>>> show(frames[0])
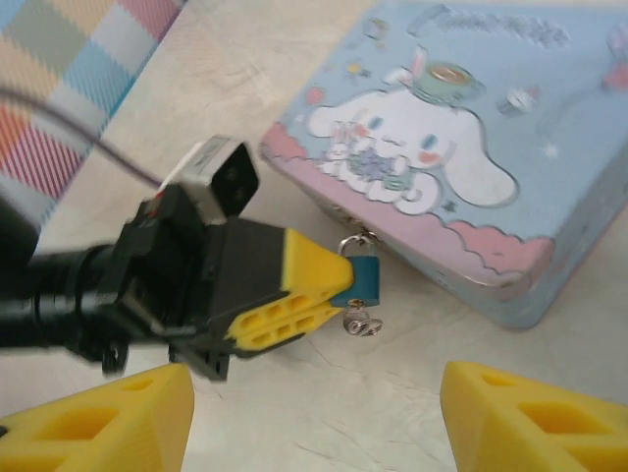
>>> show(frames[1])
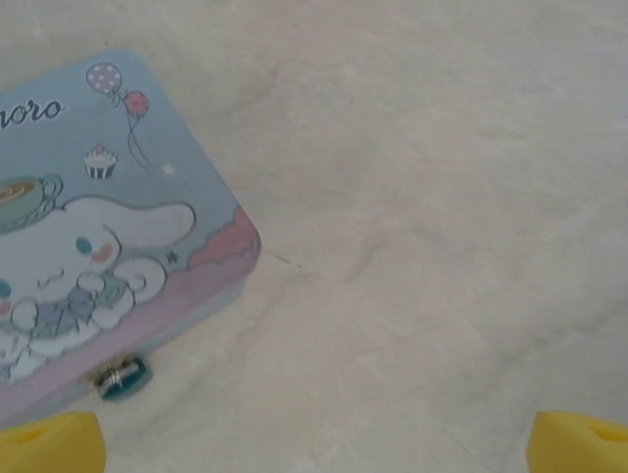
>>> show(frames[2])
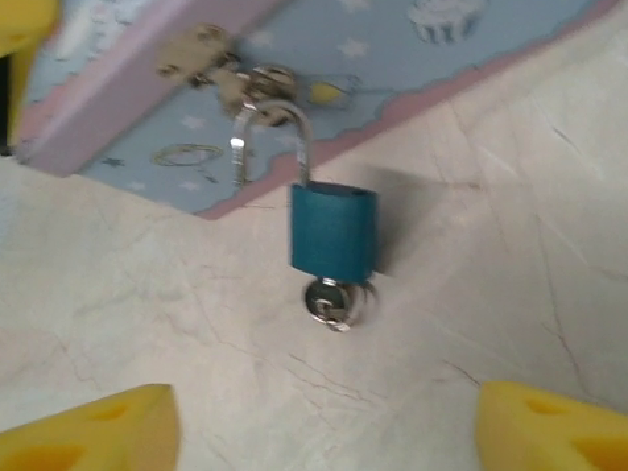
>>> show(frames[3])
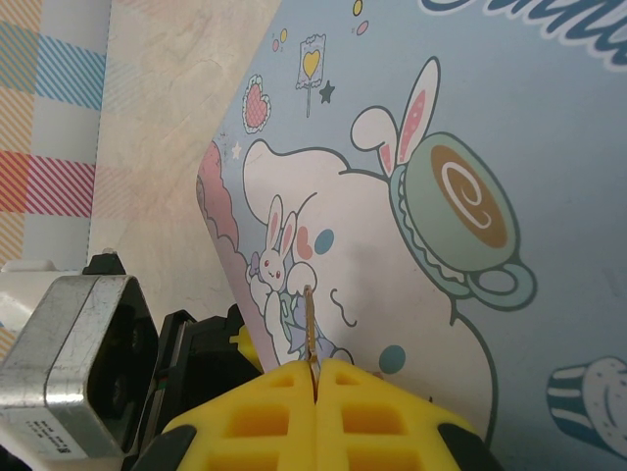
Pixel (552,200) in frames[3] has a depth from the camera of 0.069 m.
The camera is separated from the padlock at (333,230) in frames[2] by 0.132 m.
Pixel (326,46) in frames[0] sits 0.393 m from the camera.
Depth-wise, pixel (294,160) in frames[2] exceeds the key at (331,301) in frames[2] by 0.032 m.
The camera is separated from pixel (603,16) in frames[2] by 0.119 m.
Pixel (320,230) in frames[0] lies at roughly 0.289 m from the camera.
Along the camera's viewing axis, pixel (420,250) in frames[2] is 0.138 m out.
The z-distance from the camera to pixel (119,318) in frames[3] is 0.112 m.
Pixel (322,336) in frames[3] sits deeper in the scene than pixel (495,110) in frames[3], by 0.032 m.
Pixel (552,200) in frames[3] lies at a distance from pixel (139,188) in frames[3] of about 0.426 m.
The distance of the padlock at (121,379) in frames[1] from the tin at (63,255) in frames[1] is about 0.065 m.
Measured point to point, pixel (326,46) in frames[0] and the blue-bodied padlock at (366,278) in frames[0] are 0.295 m apart.
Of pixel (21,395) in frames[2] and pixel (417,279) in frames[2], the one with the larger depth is pixel (21,395) in frames[2].
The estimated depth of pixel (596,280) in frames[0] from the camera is 0.185 m.
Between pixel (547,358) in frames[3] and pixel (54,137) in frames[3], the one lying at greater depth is pixel (54,137) in frames[3].
